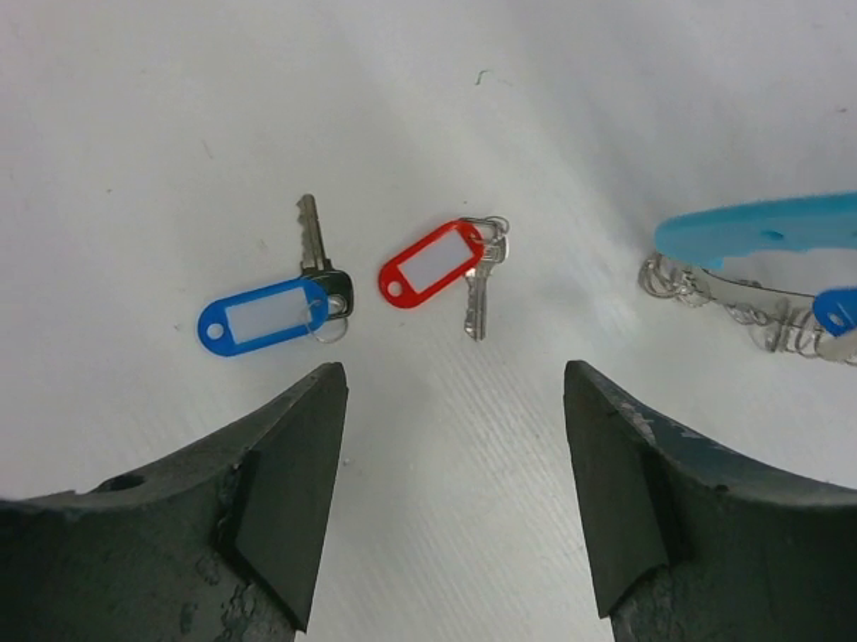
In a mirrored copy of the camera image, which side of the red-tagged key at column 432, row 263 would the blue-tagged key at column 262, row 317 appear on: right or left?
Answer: Right
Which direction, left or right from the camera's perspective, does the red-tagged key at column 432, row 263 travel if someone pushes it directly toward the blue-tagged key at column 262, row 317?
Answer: Left
